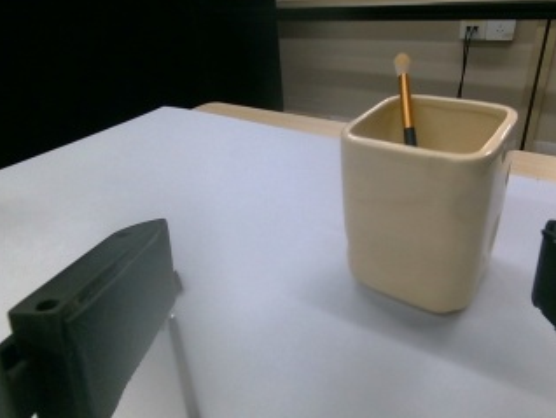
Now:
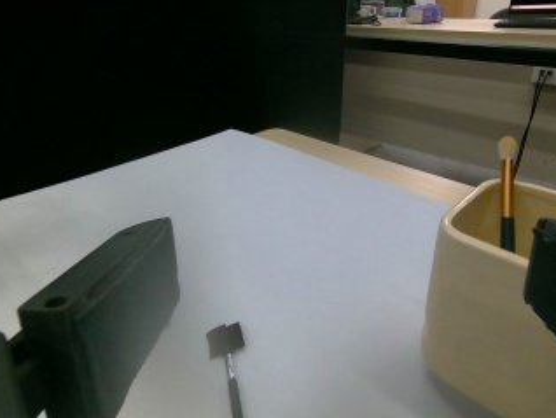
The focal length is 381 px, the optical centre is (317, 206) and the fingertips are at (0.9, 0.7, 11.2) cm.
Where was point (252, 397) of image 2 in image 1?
[191, 331]
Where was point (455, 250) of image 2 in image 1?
[358, 156]
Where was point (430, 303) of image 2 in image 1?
[346, 215]
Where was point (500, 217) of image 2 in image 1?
[403, 129]
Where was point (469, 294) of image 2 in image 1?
[374, 195]
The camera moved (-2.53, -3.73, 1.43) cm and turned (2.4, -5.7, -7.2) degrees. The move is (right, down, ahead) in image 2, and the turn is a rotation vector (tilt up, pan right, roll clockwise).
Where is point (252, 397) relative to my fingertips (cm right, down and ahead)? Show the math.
Same point in image 1: (191, 331)
Lens distortion: small
With the camera's turn undone = (191, 331) rotated by (-2.4, 5.7, 7.2) degrees = (215, 331)
Shift in y = 331 - 397 = -66 px
Pixels from centre = 331 - 206 = 125 px
Depth = (focal length × move down - pixels from centre × move ahead) / shift = (381 × (-3.73) - 125 × 1.43) / (-66) = (-1421.13 - 178.75) / (-66) = -1599.88 / (-66) = 24.2 cm
Right of the camera = (x - centre x) × depth / focal length = (252 - 317) × 24.2 / 381 = -4.1 cm
Down from the camera = (y - centre y) × depth / focal length = (397 - 206) × 24.2 / 381 = 12.1 cm
Offset = (right, down, depth) - fingertips = (-4.1, 12.1, 24.2) - (0.9, 0.7, 11.2) = (-5.0, 11.4, 13.0) cm
Would the fingertips close on that exact spot? no
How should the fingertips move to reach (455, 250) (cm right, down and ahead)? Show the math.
Same point in image 1: (358, 156)
Lens distortion: small
With the camera's turn undone = (358, 156) rotated by (-2.4, 5.7, 7.2) degrees = (402, 179)
Shift in y = 179 - 250 = -71 px
Pixels from centre = 179 - 206 = -27 px
Depth = (focal length × move down - pixels from centre × move ahead) / shift = (381 × (-3.73) - (-27) × 1.43) / (-71) = (-1421.13 - (-38.61)) / (-71) = -1382.52 / (-71) = 19.5 cm
Right of the camera = (x - centre x) × depth / focal length = (455 - 317) × 19.5 / 381 = 7.1 cm
Down from the camera = (y - centre y) × depth / focal length = (250 - 206) × 19.5 / 381 = 2.3 cm
Offset = (right, down, depth) - fingertips = (7.1, 2.3, 19.5) - (0.9, 0.7, 11.2) = (6.2, 1.6, 8.3) cm
Would the fingertips close on that exact spot? no
